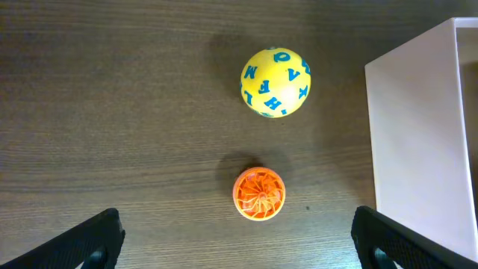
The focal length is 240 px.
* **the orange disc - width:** 52 millimetres.
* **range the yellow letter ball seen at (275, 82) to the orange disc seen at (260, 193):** 104 millimetres.
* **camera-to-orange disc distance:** 232 millimetres.
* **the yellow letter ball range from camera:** 205 millimetres.
